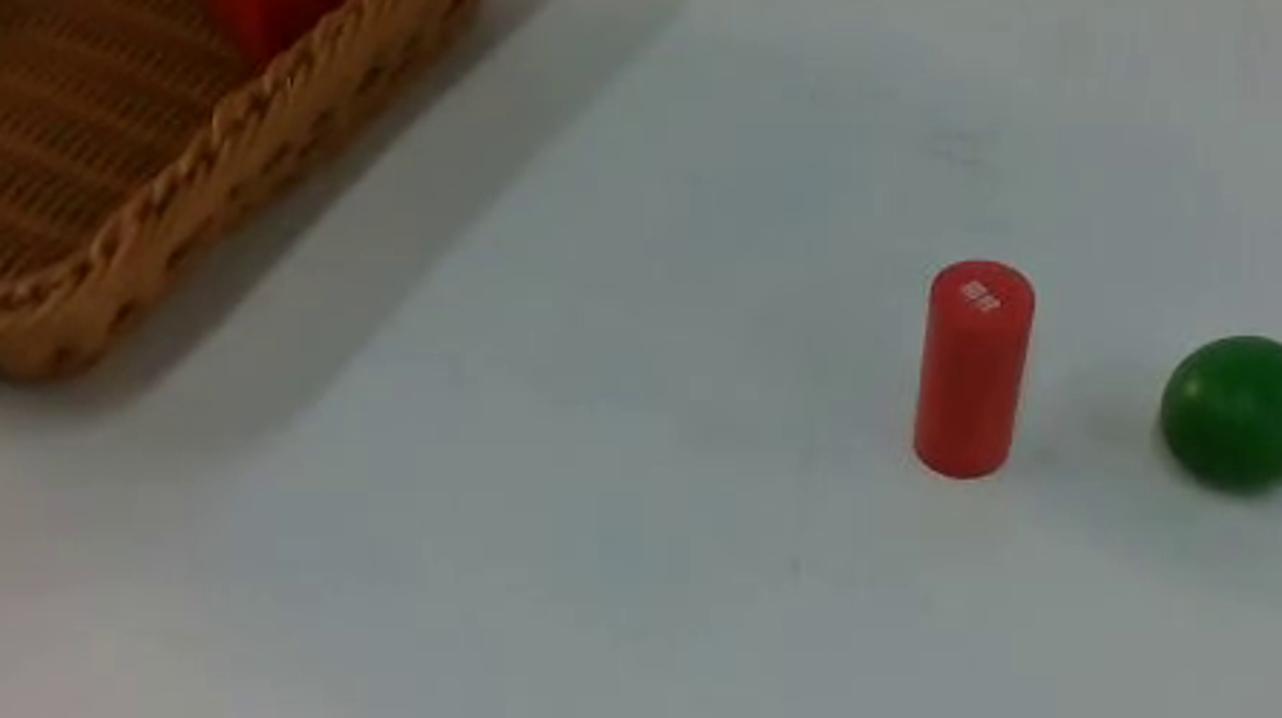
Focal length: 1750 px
Q1. the move from the red cylinder located at (984, 302) to the ball located at (1246, 403) in camera left/right, up/down, forward/back? Answer in cm. No need to be exact. Count right and up and forward as positive.
A1. 7, -3, 1

Q2. Is the measured width of the red cylinder below 4.5 cm? Answer yes or no.
A2. Yes.

